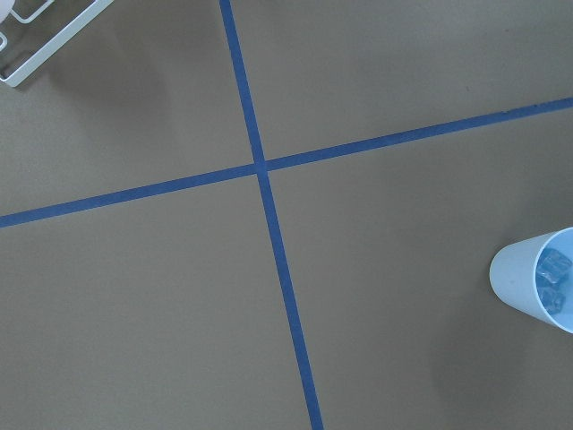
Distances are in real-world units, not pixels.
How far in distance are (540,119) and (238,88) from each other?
11.13 inches

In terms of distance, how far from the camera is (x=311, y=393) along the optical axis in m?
0.362

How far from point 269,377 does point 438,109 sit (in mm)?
286

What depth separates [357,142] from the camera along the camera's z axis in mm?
381

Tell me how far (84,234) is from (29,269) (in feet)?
0.184

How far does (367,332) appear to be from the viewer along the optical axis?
368mm

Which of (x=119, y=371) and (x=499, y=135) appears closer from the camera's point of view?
(x=119, y=371)

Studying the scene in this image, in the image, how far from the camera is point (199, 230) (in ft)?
1.213

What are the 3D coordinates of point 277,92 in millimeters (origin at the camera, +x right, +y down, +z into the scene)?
(-8, -114, 382)

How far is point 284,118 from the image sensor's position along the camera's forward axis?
0.380 m

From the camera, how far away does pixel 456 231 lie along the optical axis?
37.8cm

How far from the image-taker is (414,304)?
37.1 centimetres

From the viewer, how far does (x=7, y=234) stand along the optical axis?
1.194ft

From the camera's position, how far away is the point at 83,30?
38.1 cm

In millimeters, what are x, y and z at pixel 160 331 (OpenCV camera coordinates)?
(-110, 99, 362)

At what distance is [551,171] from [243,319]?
1.028ft

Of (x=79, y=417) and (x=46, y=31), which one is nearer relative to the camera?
(x=79, y=417)

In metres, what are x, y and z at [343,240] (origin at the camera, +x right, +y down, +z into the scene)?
(0.051, 0.021, 0.374)

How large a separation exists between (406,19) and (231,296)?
304 mm

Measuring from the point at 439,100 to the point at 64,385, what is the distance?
0.418 metres
